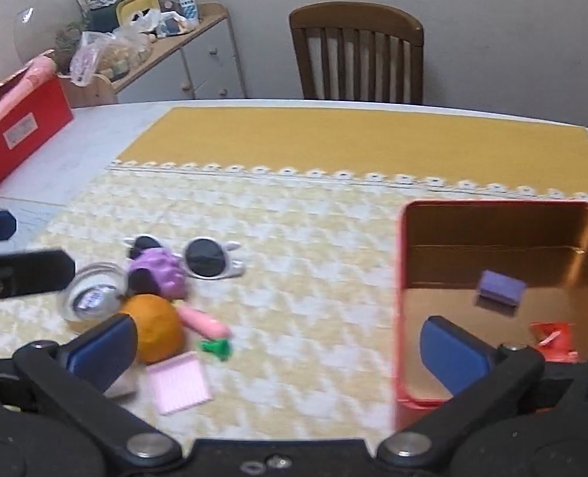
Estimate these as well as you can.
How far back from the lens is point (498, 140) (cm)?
around 51.6 centimetres
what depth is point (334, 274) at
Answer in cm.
around 39.7 centimetres
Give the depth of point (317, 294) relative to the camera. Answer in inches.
around 15.0 inches
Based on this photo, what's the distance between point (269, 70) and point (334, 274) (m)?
around 1.141 metres
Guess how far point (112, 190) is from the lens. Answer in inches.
around 22.3 inches
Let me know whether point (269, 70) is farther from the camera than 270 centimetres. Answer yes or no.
no
